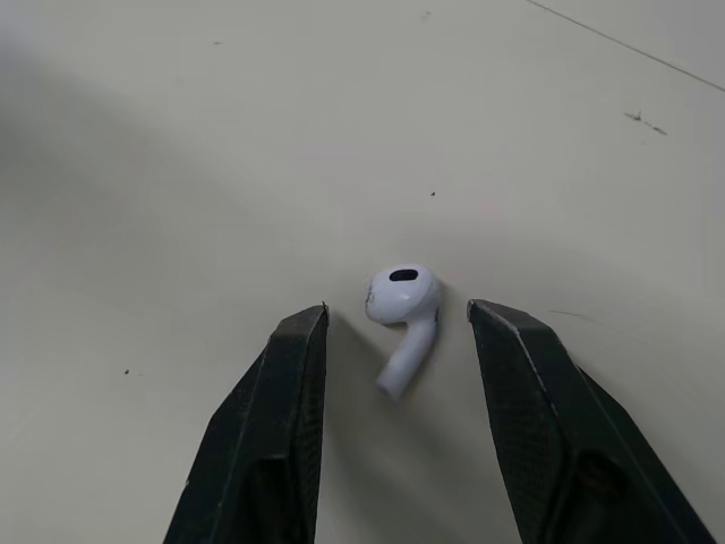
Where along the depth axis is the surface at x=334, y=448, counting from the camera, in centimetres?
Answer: I'd estimate 9.4 centimetres.
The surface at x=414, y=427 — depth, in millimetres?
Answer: The surface at x=414, y=427 sits about 95 millimetres away.
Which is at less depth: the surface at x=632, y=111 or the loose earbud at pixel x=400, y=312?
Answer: the loose earbud at pixel x=400, y=312
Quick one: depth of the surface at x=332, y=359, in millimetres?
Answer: Looks like 102 millimetres.
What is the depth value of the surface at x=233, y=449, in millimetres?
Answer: Around 60 millimetres.
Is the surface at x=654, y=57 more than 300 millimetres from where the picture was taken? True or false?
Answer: False.
